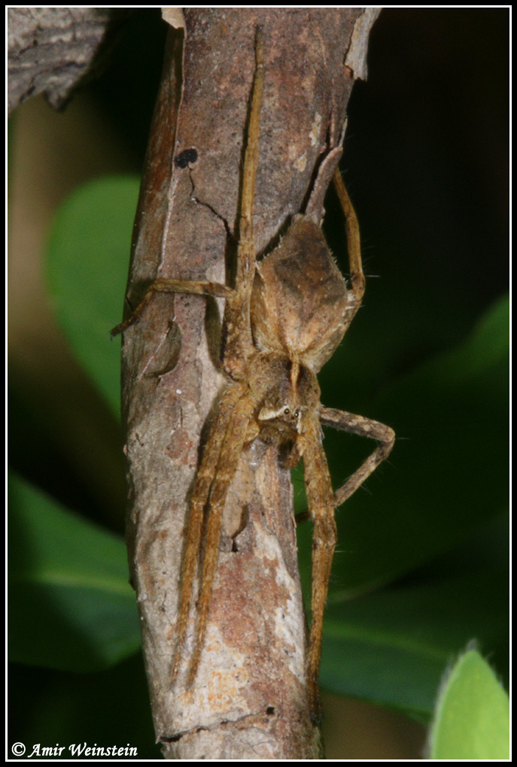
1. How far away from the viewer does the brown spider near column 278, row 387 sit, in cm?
Approximately 5.2cm
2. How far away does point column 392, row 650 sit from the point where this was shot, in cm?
Approximately 5.7cm
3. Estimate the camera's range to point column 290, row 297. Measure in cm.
Approximately 5.2cm
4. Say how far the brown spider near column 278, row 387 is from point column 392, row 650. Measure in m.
Approximately 0.021m
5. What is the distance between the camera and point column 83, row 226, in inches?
Approximately 2.5in
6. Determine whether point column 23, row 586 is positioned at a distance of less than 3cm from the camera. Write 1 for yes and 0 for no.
0
